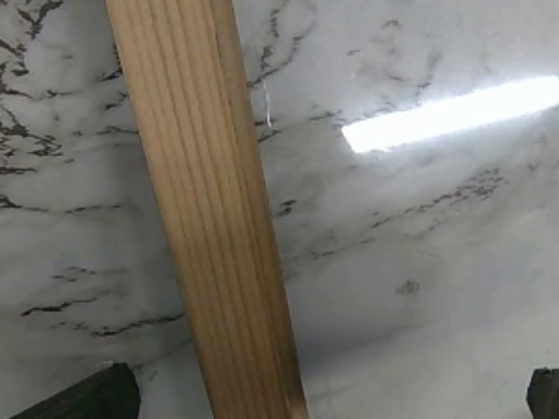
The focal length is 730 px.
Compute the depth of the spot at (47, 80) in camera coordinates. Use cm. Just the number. 13.2
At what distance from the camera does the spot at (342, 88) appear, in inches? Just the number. 5.7
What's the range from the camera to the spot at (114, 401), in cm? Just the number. 13.9
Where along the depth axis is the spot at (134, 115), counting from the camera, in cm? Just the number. 12.4
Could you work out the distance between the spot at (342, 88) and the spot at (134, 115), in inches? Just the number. 1.6
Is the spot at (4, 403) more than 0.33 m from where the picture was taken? No
